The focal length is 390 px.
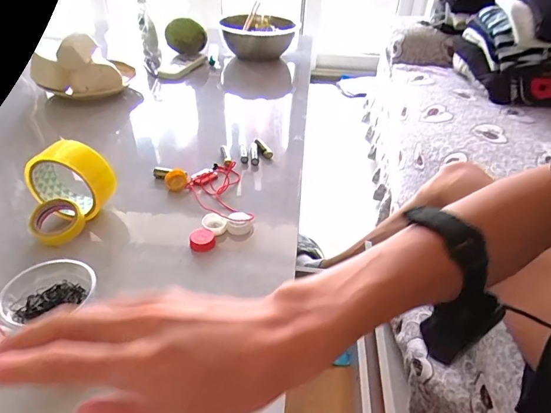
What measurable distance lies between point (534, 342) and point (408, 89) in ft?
2.836

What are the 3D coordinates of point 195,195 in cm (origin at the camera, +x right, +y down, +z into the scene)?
(-11.1, -1.6, 54.1)

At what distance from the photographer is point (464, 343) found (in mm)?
288

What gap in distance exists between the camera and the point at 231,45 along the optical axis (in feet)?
3.355

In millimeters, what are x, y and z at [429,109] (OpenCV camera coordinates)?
(404, -254, 1030)

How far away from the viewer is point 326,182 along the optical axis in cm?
196.5

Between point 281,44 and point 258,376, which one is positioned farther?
point 281,44

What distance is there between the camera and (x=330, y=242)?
1.686m

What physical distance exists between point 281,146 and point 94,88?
1.694 metres

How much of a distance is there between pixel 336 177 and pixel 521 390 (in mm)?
1400

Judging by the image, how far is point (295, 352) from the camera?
0.228 metres

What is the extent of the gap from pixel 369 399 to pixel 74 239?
41.8 centimetres

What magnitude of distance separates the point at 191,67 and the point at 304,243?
1.753ft

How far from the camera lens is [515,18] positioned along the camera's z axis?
1.049 meters

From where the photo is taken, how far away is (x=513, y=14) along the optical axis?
3.490 feet

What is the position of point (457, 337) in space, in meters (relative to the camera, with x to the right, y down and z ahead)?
(0.133, 0.096, 0.287)

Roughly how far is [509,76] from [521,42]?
0.084 m

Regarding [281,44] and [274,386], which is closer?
[274,386]

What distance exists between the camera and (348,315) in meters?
0.242

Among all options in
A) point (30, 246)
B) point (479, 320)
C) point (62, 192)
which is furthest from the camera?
point (62, 192)

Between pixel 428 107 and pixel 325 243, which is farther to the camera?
pixel 325 243

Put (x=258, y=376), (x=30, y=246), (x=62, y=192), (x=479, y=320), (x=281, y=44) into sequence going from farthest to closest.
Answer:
(x=281, y=44) > (x=62, y=192) > (x=30, y=246) > (x=479, y=320) > (x=258, y=376)

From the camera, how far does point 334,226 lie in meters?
1.741
